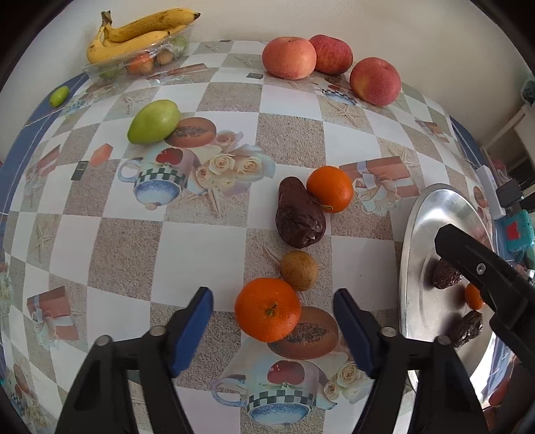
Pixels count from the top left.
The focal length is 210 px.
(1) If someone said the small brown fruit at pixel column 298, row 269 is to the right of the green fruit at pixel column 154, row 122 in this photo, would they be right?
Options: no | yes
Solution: yes
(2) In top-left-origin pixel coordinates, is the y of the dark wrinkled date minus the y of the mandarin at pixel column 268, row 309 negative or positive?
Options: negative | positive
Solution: negative
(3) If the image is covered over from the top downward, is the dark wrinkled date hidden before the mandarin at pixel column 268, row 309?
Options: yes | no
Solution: yes
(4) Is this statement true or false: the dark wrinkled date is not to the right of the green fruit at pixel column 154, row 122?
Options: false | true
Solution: false
